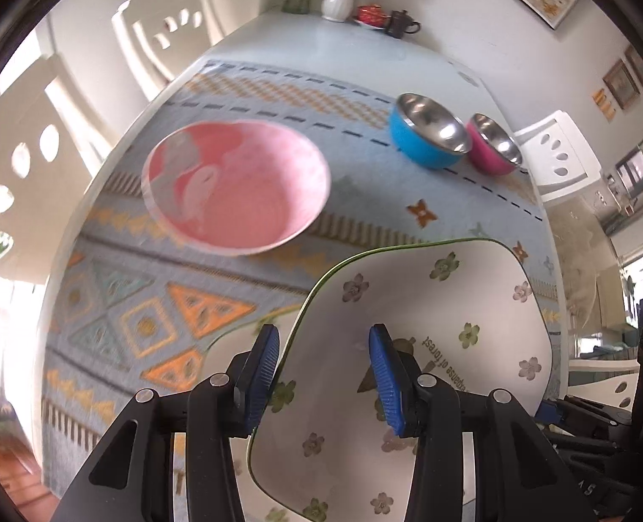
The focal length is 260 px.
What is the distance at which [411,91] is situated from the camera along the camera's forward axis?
0.427 metres

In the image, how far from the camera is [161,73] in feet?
1.246

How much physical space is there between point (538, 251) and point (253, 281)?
18.29 inches

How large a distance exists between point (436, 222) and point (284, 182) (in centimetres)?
18.9

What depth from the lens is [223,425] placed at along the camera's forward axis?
0.060 m

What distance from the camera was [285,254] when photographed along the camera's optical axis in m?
0.239

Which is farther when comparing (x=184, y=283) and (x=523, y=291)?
(x=184, y=283)

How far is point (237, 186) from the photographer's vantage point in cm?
24.5

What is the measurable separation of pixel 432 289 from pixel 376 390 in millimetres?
64

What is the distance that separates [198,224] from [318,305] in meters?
0.166

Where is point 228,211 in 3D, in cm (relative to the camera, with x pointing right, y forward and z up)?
(-8.9, 23.6, 4.8)

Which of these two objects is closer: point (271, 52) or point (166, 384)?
point (166, 384)

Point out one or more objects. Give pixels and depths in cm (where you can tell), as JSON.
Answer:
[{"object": "magenta bowl", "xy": [495, 150], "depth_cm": 31.0}, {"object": "white floral plate", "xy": [432, 354], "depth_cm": 13.8}, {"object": "pink bowl", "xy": [237, 189], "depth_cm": 24.4}, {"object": "blue bowl", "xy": [427, 130]}, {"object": "dark cup", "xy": [402, 23]}]

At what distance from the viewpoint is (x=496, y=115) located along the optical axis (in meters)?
0.530

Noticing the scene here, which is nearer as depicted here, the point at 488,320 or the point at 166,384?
the point at 488,320

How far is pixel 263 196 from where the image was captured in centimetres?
24.8

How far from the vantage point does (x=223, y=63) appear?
0.341 metres

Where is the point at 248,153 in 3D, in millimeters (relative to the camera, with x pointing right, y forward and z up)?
(-72, 233, 105)
